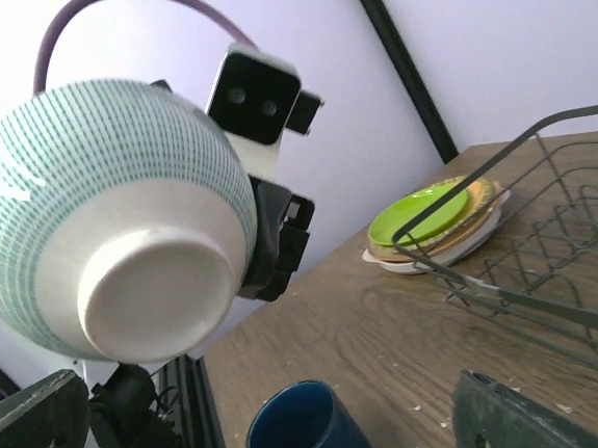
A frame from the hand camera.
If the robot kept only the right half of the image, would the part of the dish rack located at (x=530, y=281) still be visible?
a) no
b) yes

b

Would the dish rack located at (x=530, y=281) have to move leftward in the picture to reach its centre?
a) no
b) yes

b

